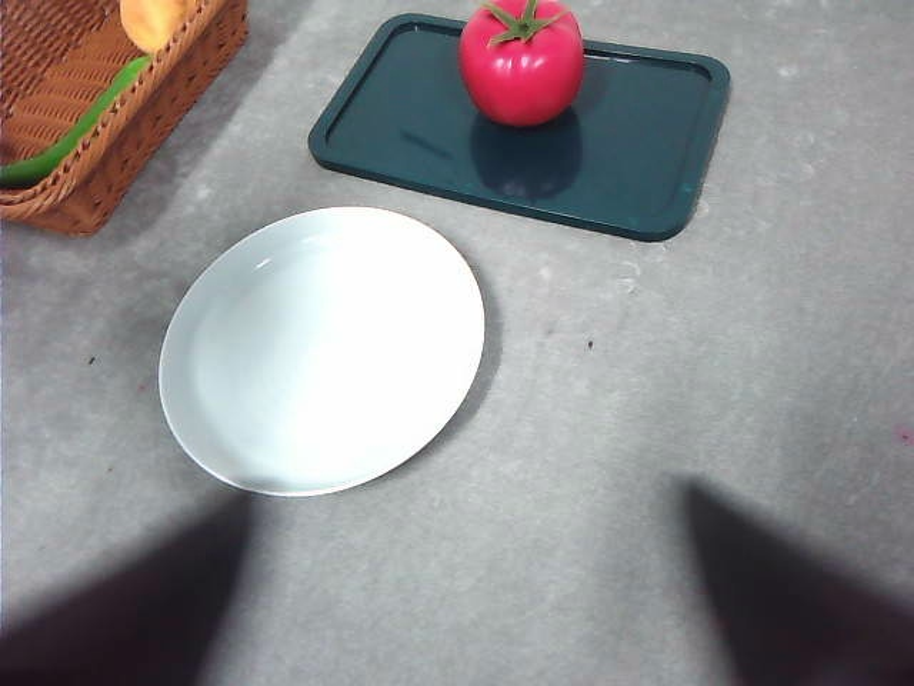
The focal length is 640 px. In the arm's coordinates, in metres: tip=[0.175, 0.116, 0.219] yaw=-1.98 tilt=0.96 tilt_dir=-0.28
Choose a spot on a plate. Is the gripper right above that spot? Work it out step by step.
Plate: pixel (322, 350)
Spot straight below the gripper: (546, 647)
Error right in the picture ≈ -0.120 m
Error up in the picture ≈ 0.157 m
Picture right, in the arm's axes = (cos(yaw), sin(yaw)) = (cos(-1.98), sin(-1.98)) = (-0.398, -0.917)
Picture up, in the arm's axes = (-sin(yaw), cos(yaw)) = (0.917, -0.398)
Move = error right × picture right + error up × picture up = -0.120 × (-0.398, -0.917) + 0.157 × (0.917, -0.398) = (0.192, 0.048) m
Target = tip + move = (0.175, 0.116) + (0.192, 0.048) = (0.367, 0.164) m
Distance to move = √(0.192² + 0.048²) = 0.198 m
Lined up (within 0.02 m)? 0.198 ≥ 0.02, so no
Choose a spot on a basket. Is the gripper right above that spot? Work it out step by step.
Basket: pixel (129, 129)
Spot straight below the gripper: (546, 647)
Error right in the picture ≈ -0.258 m
Error up in the picture ≈ 0.315 m
Picture right, in the arm's axes = (cos(yaw), sin(yaw)) = (cos(-1.98), sin(-1.98)) = (-0.398, -0.917)
Picture up, in the arm's axes = (-sin(yaw), cos(yaw)) = (0.917, -0.398)
Move = error right × picture right + error up × picture up = -0.258 × (-0.398, -0.917) + 0.315 × (0.917, -0.398) = (0.392, 0.111) m
Target = tip + move = (0.175, 0.116) + (0.392, 0.111) = (0.567, 0.227) m
Distance to move = √(0.392² + 0.111²) = 0.407 m
Lined up (within 0.02 m)? 0.407 ≥ 0.02, so no
